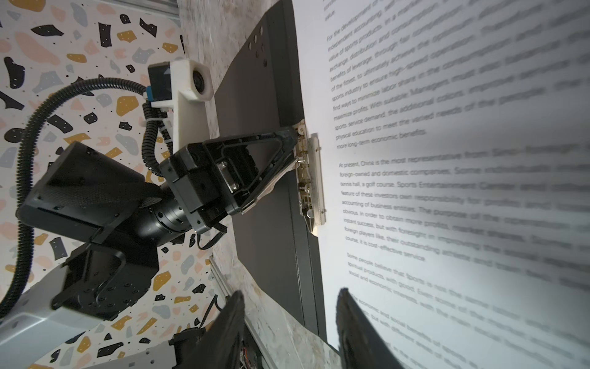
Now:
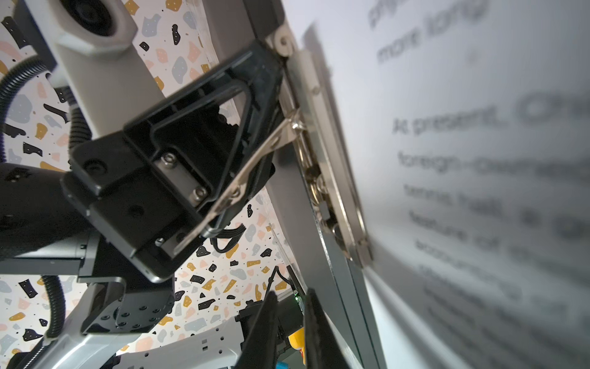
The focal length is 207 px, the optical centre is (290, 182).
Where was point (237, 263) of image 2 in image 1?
[163, 298]
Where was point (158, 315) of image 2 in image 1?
[132, 296]
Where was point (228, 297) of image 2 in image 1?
[141, 341]
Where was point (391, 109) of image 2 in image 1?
[339, 157]
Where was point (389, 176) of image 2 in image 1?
[337, 178]
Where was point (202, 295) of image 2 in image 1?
[108, 337]
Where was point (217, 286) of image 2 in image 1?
[131, 325]
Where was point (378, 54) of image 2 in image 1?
[337, 146]
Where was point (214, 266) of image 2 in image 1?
hidden
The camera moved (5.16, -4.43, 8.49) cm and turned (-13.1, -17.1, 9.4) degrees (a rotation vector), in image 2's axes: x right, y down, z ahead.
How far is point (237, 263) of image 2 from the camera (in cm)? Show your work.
Same point in image 1: (163, 298)
Lens distortion: small, but non-square pixels can throw off triangulation
Depth ≈ 73.3 cm
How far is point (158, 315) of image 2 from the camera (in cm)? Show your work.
Same point in image 1: (132, 296)
Lens distortion: small, but non-square pixels can throw off triangulation
Depth ≈ 20.6 cm
